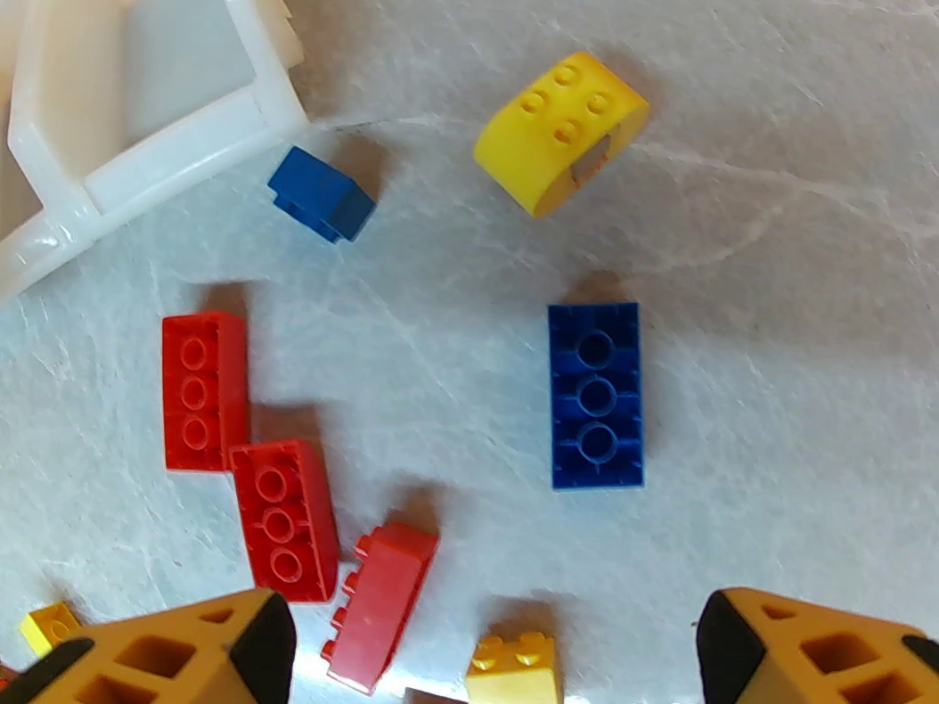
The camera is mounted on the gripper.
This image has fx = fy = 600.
[request] Find the left/right offset of the yellow brick at (x=513, y=678) relative to the tips of the gripper. (Unit: inches) Format: JSON Use signs: + is left.
[reply] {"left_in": -0.4}
[request] how far sideways is the blue lego at (x=596, y=362) from the tool tip
(Unit: inches) Format: JSON Count left as positive.
[reply] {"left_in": -1.5}
[request] What is the depth gap between the gripper fingertips and the yellow brick at (x=513, y=678), along the approach direction only, in inches? Format: JSON
[reply] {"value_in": 1.7}
[request] Looking at this photo, what's the depth of the blue lego at (x=596, y=362), in inches? Format: JSON
[reply] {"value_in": 8.2}
[request] Vertically, in the gripper's view, how far is the yellow brick at (x=513, y=678) from the jaws' center line, in inches? Format: JSON Count up as positive.
[reply] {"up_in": -4.4}
